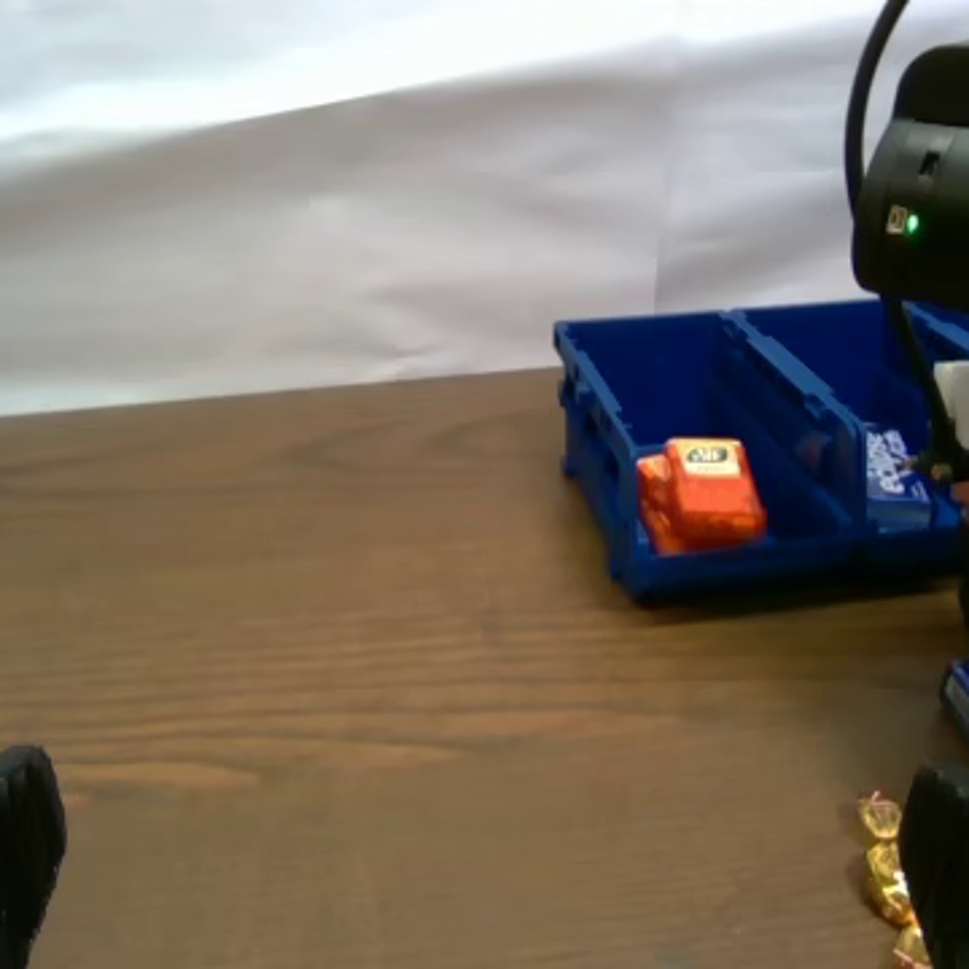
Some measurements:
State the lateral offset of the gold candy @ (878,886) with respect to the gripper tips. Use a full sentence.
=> The lateral move that lines the hand up with the gold candy @ (878,886) is 12.0 cm to the right.
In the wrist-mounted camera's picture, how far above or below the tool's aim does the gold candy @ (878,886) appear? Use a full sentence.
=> In end-effector coordinates, the vertical delta from the gripper's pointing axis to the gold candy @ (878,886) is 15.4 cm down.
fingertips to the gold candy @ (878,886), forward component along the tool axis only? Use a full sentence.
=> Projected onto the approach axis, the distance from the fingertips to the gold candy @ (878,886) comes to 12.0 cm.
